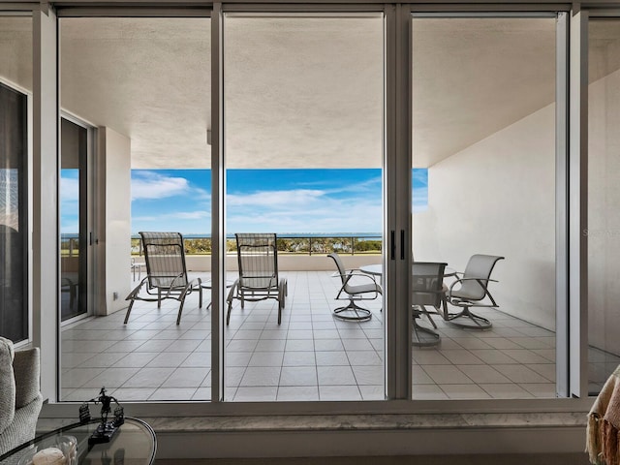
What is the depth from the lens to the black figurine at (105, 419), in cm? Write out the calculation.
Edges: (88, 440), (123, 408)
Physical size across the view ≈ 20.0 cm
Size in the image = √((123 − 88)² + (440 − 408)²) = 47 px
Focal length ≈ 310 px
Distance = focal length × physical size ÷ size in the image = 310 × 20.0 ÷ 47 = 131.9 cm
